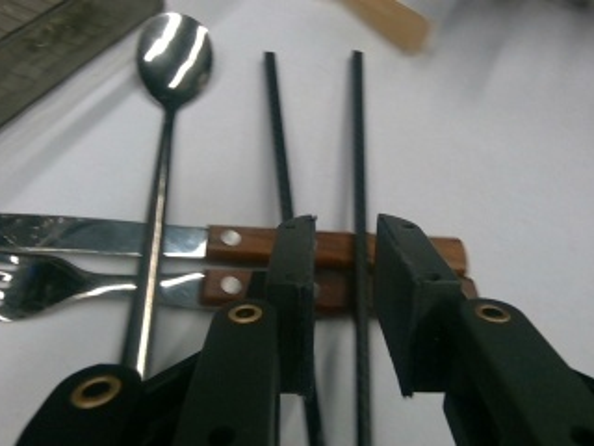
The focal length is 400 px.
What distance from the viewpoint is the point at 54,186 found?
0.164 metres

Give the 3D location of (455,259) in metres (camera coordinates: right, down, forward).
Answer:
(0.057, 0.013, 0.142)

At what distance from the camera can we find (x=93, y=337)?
135 millimetres

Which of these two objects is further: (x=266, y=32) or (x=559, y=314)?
(x=266, y=32)

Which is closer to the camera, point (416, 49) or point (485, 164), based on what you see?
point (485, 164)

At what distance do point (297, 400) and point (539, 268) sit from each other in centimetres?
11.1

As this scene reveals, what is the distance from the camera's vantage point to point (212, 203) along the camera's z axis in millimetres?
166

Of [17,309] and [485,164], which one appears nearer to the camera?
[17,309]

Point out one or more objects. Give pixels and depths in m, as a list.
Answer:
- metal spoon (175, 52): 0.191 m
- knife (54, 233): 0.148 m

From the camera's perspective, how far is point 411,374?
7.6 cm

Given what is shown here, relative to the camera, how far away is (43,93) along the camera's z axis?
0.608 ft

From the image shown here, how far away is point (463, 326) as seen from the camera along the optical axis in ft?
0.219

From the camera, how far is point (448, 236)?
16.6cm

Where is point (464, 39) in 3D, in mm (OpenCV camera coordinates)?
(102, -111, 241)

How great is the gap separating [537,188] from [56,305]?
0.202 m

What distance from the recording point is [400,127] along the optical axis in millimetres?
197

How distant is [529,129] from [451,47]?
0.071 m
